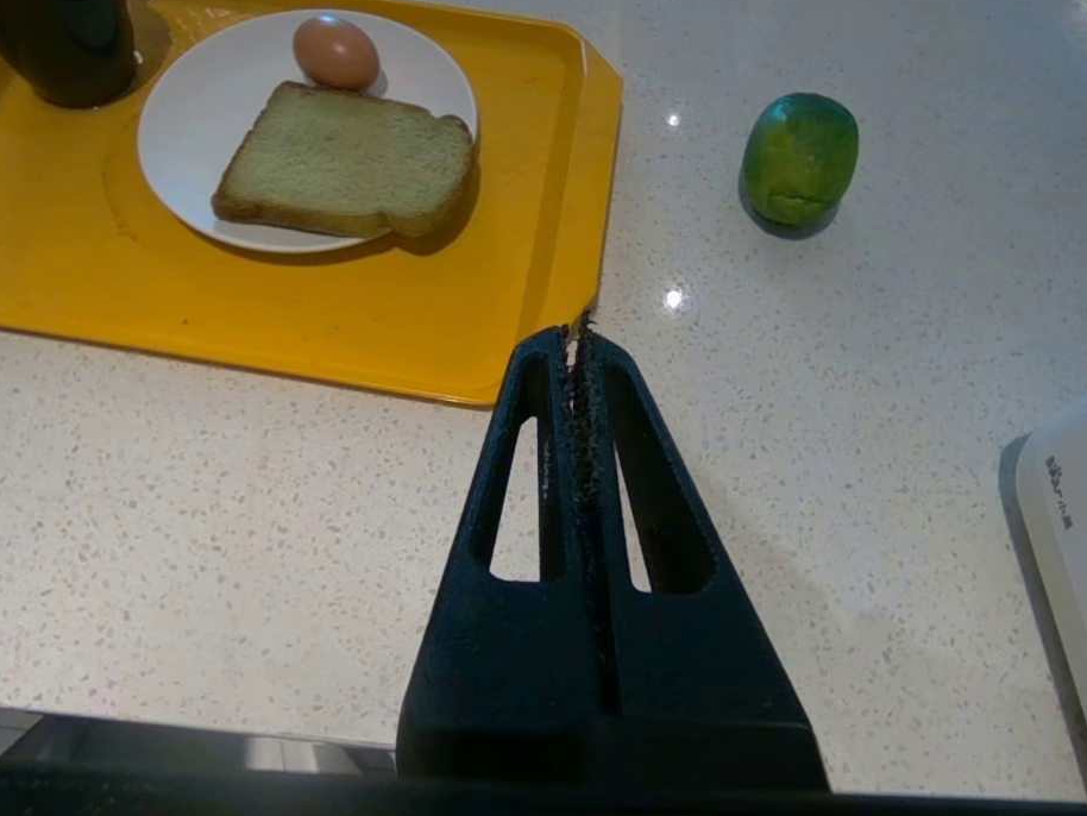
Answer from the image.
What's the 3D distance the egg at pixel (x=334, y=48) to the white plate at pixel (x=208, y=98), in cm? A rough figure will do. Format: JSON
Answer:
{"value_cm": 9}
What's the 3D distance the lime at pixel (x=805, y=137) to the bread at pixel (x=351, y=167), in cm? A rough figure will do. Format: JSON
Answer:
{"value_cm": 25}
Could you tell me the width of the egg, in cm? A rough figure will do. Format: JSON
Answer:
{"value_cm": 6}
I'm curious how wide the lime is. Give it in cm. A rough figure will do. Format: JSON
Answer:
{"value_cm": 6}
